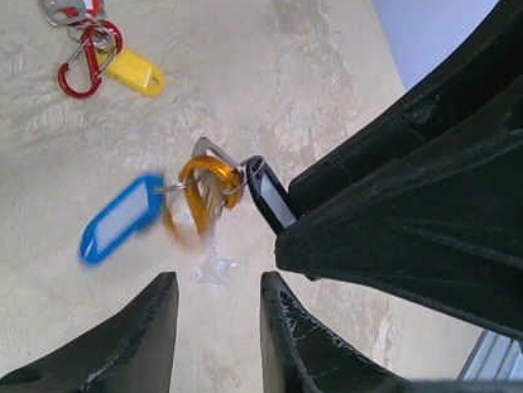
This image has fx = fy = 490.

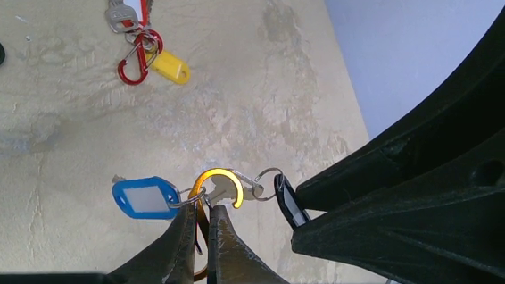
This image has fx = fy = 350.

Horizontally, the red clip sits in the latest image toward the left.
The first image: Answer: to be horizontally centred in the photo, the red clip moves right.
